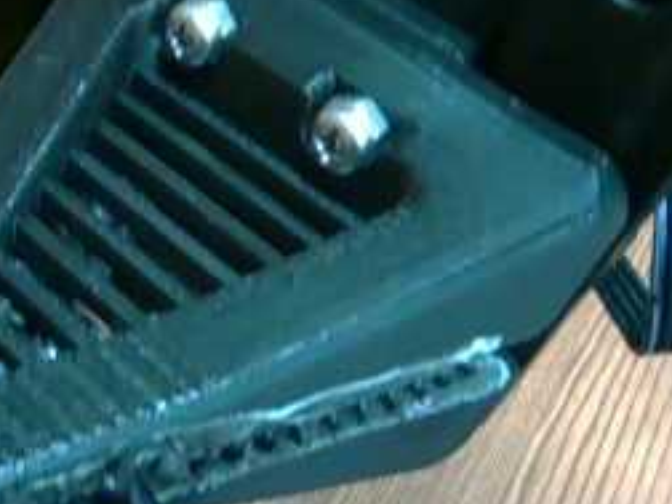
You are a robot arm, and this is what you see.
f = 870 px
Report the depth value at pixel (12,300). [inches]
The depth is 3.0 in.
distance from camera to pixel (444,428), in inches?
Roughly 3.9 in from the viewpoint.
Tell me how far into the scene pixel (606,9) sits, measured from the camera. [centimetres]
8.0 cm or so.
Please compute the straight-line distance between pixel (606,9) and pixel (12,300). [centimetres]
Straight line: 5.8 cm.
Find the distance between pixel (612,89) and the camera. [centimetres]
Estimated at 8.3 cm.
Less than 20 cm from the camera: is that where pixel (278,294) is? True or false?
True.
